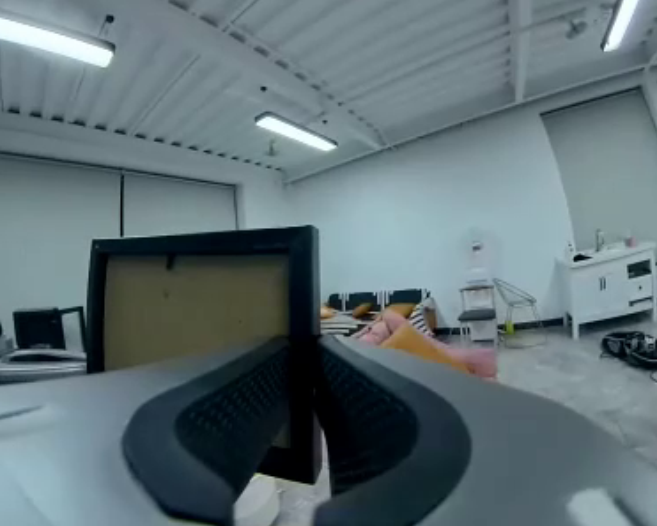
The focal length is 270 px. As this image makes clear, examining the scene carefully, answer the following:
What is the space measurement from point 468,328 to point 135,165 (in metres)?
4.711

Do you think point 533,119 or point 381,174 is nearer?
point 533,119

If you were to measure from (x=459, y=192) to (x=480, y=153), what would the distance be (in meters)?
0.602

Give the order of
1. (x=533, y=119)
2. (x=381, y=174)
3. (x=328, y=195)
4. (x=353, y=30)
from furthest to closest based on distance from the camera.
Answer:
(x=328, y=195) → (x=381, y=174) → (x=533, y=119) → (x=353, y=30)

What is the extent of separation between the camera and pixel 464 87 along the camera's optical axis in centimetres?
255.8

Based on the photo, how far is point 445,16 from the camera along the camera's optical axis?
1481 millimetres

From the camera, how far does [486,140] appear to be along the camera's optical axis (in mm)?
3086

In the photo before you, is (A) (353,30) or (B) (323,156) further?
(B) (323,156)

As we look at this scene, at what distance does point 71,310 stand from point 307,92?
3072 millimetres

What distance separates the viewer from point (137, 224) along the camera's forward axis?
2922 millimetres

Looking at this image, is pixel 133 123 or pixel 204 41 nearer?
pixel 204 41

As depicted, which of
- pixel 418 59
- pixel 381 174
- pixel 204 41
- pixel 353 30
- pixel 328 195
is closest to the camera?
pixel 204 41

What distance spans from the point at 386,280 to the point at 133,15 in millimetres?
4091

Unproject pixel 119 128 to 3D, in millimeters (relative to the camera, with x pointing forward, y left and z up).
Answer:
(2323, 2419, 1469)

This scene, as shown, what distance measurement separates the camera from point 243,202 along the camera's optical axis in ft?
13.517

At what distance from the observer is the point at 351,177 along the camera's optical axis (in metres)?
4.212

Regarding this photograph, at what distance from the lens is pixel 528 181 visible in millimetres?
2885

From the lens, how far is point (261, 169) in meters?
4.407

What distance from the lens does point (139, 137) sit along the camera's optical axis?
264.3cm

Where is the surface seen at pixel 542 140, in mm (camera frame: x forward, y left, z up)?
(2701, -2762, 1421)

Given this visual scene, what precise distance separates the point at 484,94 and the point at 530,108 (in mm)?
688

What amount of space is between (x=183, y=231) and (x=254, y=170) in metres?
1.610

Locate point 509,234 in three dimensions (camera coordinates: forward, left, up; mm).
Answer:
(3098, -2300, 288)
